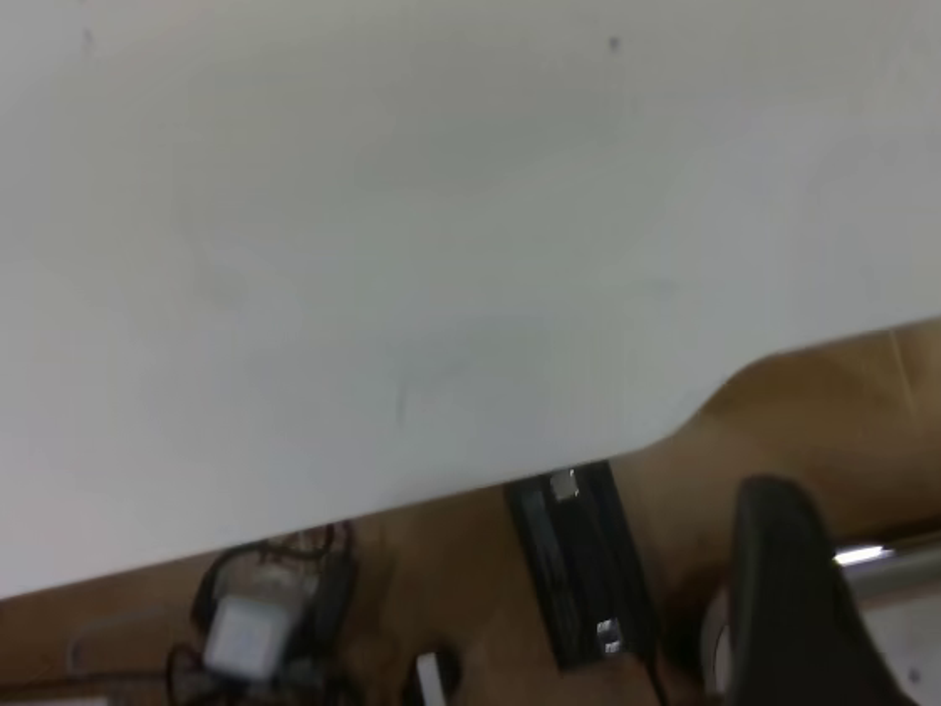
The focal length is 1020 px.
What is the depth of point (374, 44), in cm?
41.8
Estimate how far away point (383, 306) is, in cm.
40.6
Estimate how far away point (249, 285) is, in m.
0.407
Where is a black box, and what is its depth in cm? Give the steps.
Position in the image: (581, 564)
Endpoints: (536, 587), (638, 555)
Size in pixels = sqrt((638 - 536)^2 + (587 - 555)^2) = 107 px
Actual size: about 12.9 cm
Distance = focal length * actual size / size in pixels = 1020 * 12.9 / 107 = 123.0 cm
